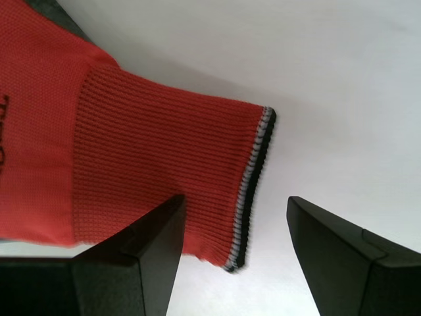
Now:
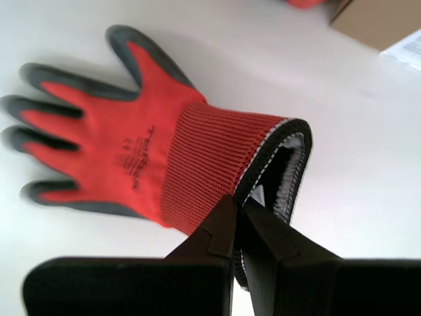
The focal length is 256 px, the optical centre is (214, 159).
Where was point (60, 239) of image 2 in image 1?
out of view
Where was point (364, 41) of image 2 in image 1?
out of view
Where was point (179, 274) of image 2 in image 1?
on the gripper
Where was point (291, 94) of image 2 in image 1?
[286, 17]
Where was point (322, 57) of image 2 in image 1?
out of view
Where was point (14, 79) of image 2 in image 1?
out of view
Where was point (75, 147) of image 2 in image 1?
out of view
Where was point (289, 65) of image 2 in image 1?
out of view
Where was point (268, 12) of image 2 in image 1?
out of view
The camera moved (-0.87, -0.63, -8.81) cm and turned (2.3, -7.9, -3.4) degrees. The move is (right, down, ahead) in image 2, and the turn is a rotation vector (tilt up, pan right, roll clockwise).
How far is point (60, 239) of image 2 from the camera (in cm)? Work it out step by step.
Match in image 1: out of view, so can't triangulate
Depth by eye ≈ 20.9 cm
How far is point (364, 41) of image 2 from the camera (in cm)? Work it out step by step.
Match in image 1: out of view, so can't triangulate
Depth by eye ≈ 19.1 cm
